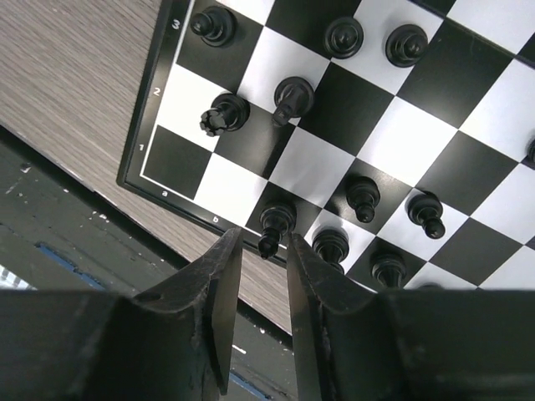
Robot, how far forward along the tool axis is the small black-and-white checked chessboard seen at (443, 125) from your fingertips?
0.033 metres ahead.

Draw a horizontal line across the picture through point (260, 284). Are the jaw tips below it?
No.

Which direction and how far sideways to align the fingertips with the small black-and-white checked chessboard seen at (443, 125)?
It comes to 0.078 metres right.

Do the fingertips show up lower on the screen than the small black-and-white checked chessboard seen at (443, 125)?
Yes.

